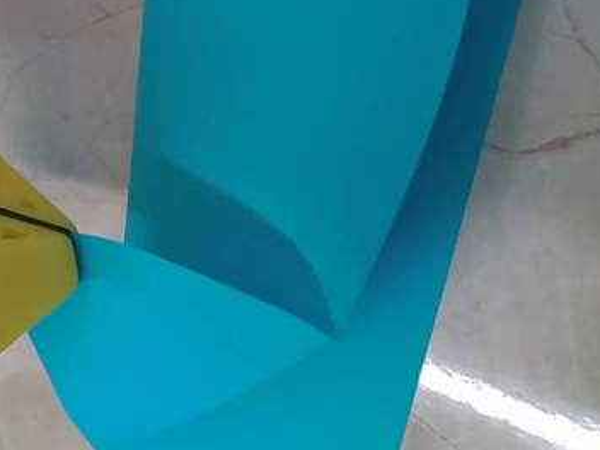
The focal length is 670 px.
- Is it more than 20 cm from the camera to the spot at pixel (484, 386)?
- No.
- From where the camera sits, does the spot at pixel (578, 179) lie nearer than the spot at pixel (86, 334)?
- Yes.
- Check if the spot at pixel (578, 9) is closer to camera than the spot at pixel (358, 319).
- Yes.
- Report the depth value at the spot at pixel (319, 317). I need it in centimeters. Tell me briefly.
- I'd say 14.6 cm.
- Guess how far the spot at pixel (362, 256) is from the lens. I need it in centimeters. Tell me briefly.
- Looks like 13.7 cm.
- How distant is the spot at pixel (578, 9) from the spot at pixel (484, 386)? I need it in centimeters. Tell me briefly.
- The distance is about 6.3 cm.
